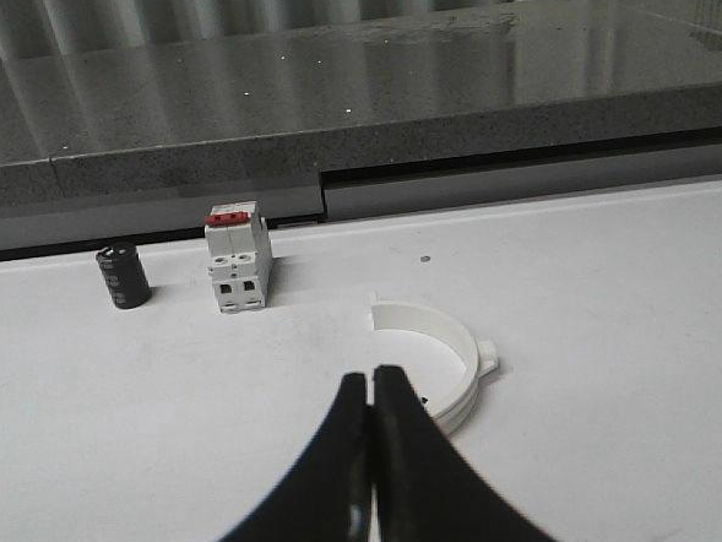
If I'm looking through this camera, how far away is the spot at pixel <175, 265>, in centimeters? Around 55 cm.
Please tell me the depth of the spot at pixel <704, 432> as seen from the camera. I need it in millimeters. Around 323 mm.
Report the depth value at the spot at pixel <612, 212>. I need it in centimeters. 54 cm, roughly.
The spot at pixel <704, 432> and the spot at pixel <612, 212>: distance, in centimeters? Somewhere around 26 cm.
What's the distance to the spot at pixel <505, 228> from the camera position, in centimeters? I'd say 53 cm.
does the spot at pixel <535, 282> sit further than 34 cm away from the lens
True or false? True
